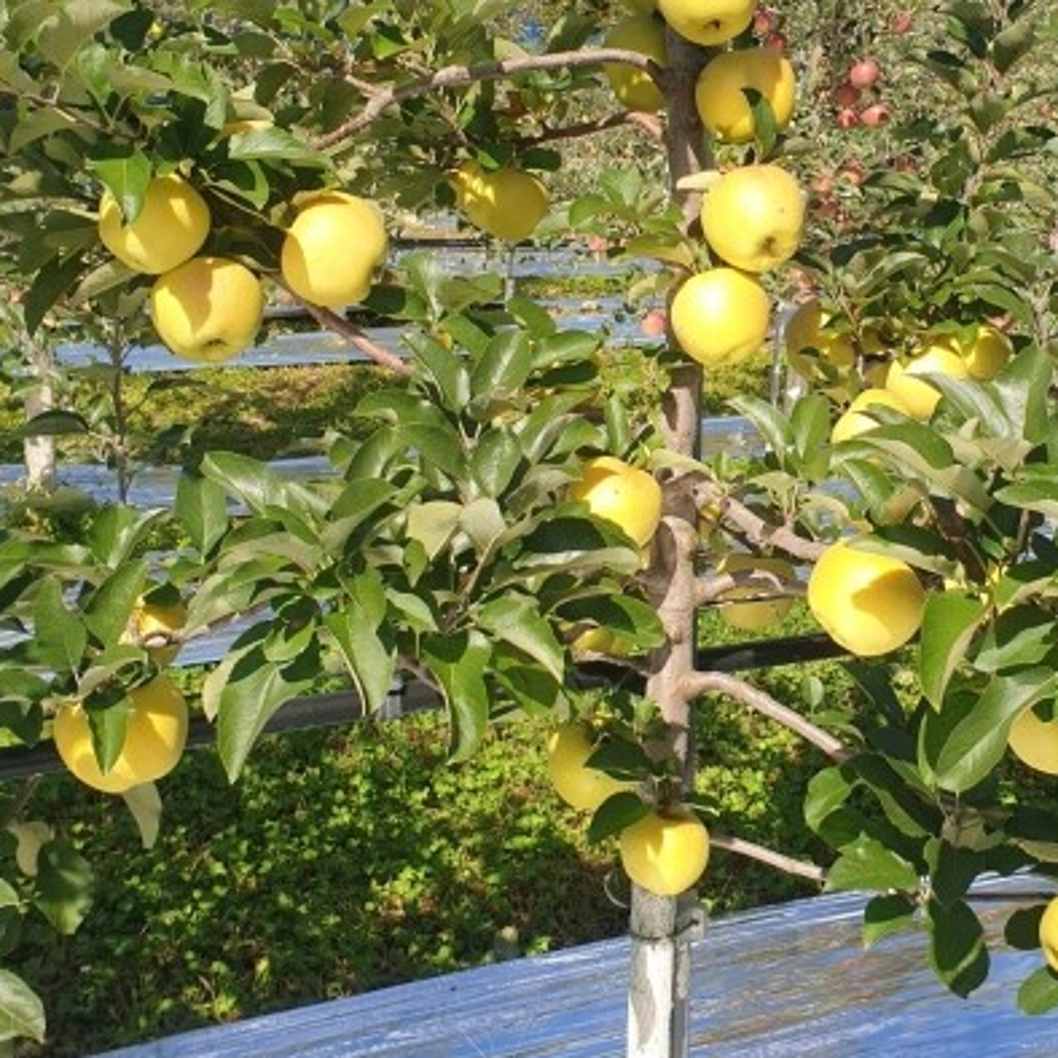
Prompt: longest dimension the cluster of yellow apples near x=232, y=285
I need it in feet.
Response: about 0.5 feet

Prompt: Camera-to-cluster of yellow apples near x=232, y=285 range? I need it in feet.
Response: about 4.3 feet

Prompt: Is the thin branch near x=476, y=79 small enough across to fit a 0.08 feet opening? Yes or no?
Response: yes

